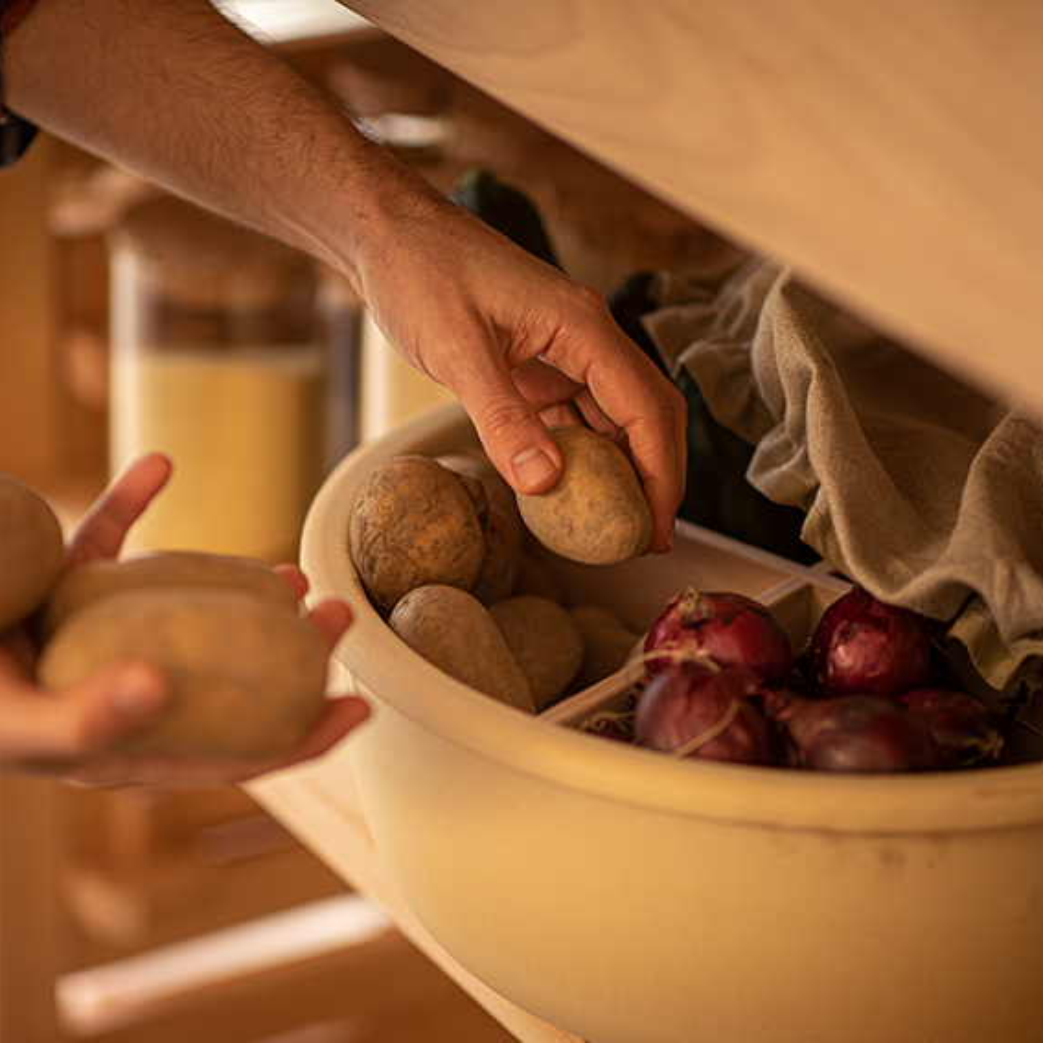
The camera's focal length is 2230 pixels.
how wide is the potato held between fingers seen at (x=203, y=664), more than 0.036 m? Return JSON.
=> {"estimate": true}
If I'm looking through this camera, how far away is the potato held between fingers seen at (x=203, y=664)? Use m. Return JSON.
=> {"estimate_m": 0.80}
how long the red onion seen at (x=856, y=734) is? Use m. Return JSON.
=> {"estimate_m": 0.06}
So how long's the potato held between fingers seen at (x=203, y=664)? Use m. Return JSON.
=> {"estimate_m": 0.10}
